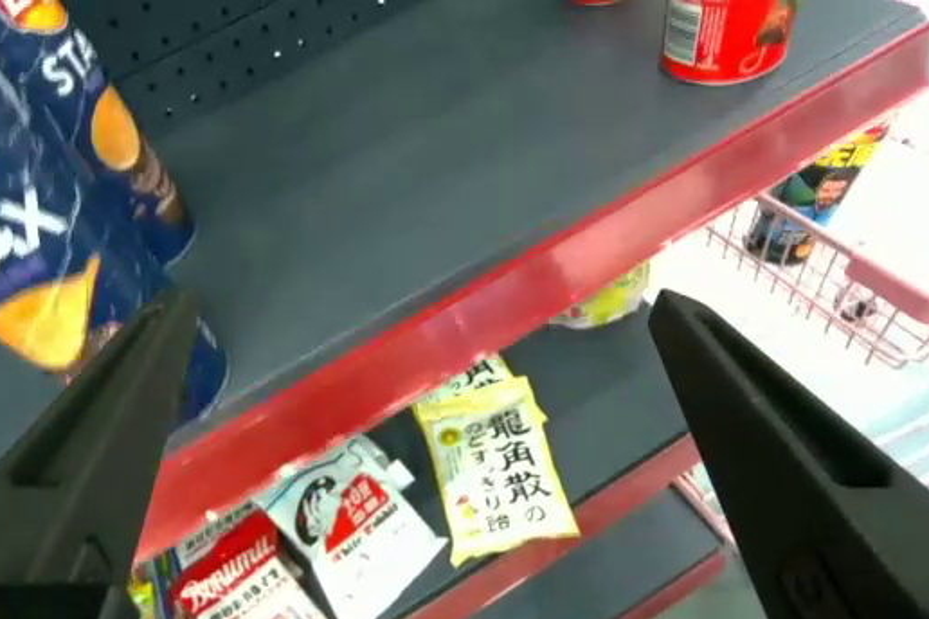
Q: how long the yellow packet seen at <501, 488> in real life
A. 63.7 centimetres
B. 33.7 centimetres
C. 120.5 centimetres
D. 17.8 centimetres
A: D. 17.8 centimetres
